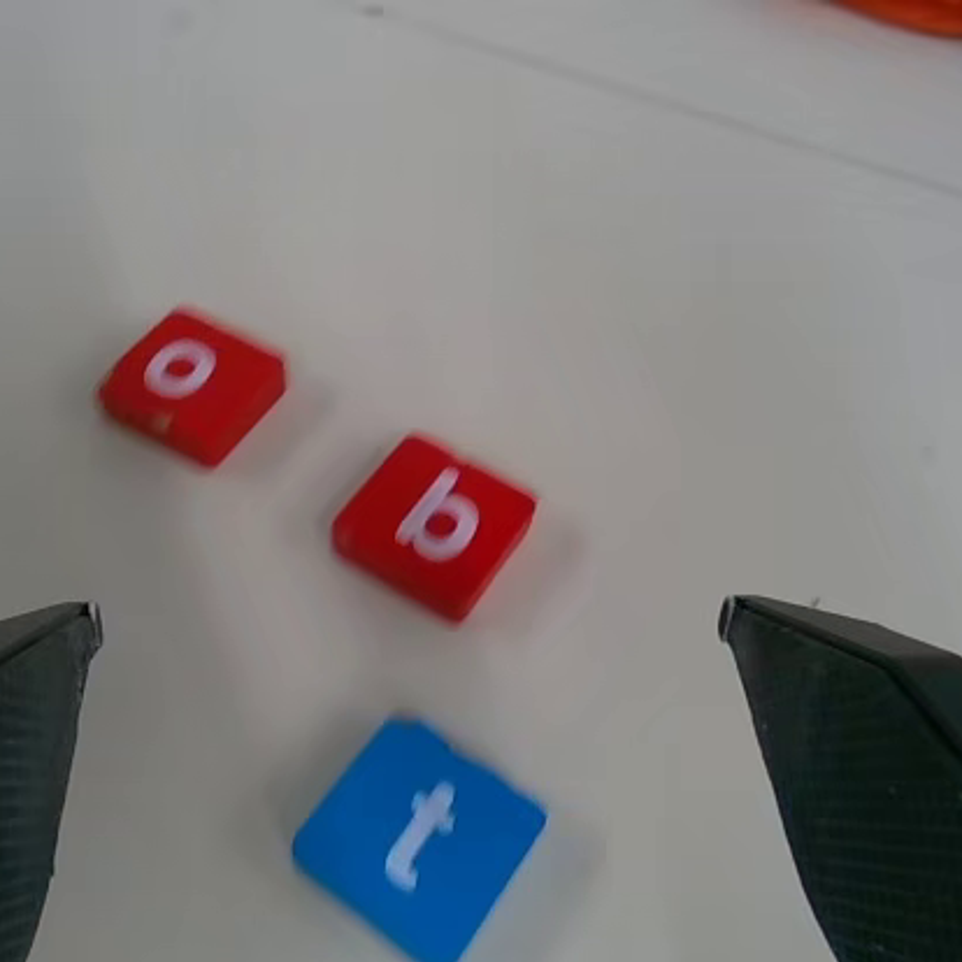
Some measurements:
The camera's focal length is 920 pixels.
How far is the blue block from me, looking through this camera? Use millimeters. Roughly is fine.
Answer:
147 millimetres
I'm curious how wide the blue block is. Use millimeters. Roughly is fine.
Answer:
31 millimetres
